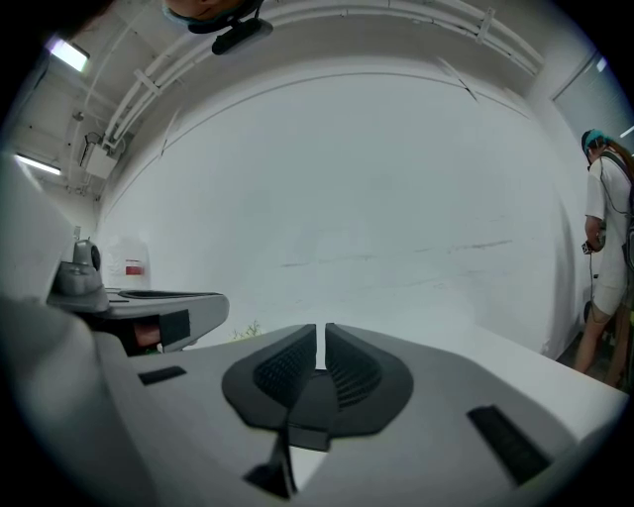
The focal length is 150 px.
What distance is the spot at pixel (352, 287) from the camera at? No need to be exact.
48 centimetres.
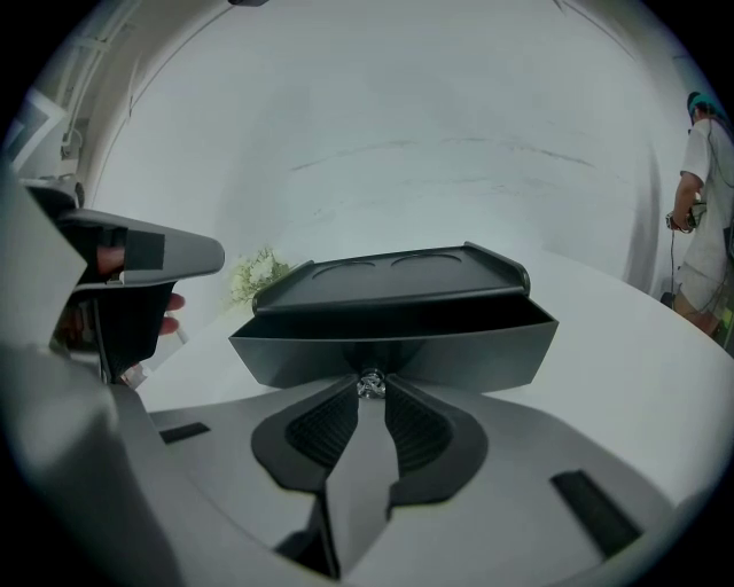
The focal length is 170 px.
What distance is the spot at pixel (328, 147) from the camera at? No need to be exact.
36 centimetres.
